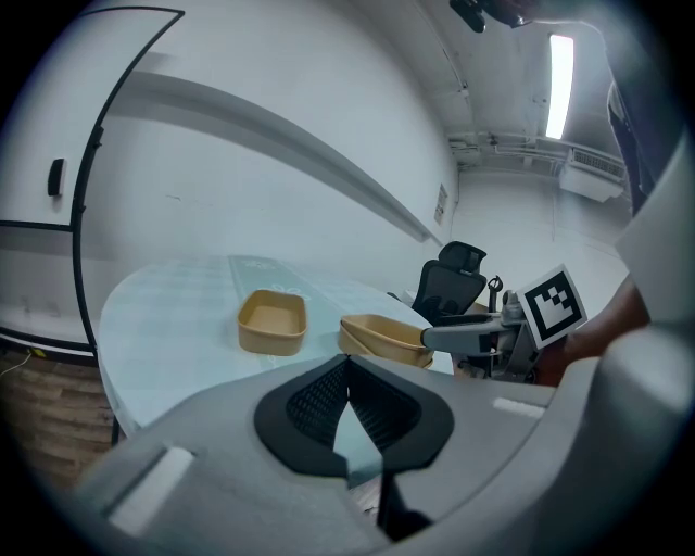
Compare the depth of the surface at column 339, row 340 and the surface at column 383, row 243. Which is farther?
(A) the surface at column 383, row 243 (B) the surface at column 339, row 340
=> A
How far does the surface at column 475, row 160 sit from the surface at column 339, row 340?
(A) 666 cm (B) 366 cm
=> B
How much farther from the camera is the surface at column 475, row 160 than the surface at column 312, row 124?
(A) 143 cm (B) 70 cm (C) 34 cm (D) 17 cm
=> A
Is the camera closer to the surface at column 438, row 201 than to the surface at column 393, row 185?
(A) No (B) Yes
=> A
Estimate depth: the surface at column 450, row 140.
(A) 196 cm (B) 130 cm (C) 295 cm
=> A
